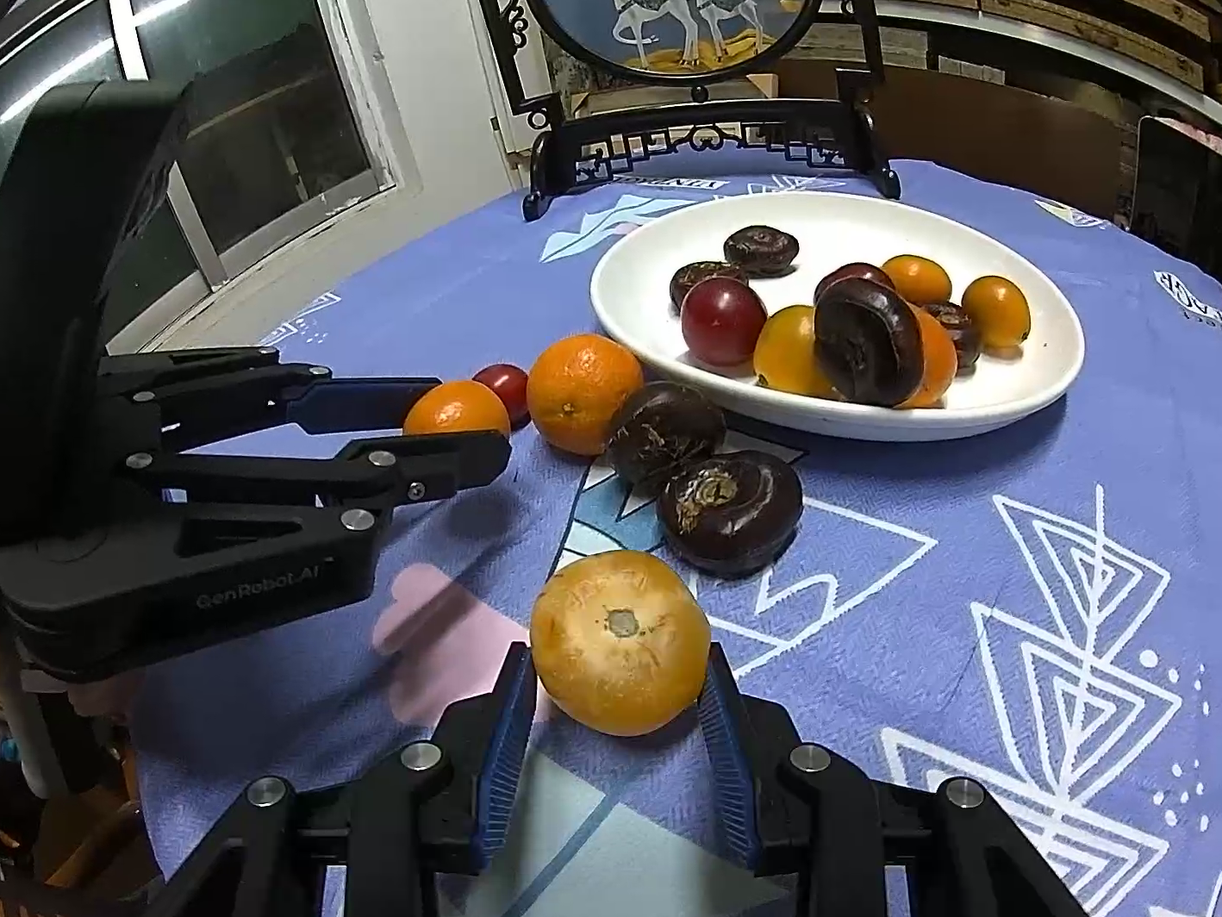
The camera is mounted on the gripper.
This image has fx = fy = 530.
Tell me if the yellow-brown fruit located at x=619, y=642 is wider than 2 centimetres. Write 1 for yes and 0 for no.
1

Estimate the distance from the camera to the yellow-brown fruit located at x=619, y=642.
10.9 centimetres.

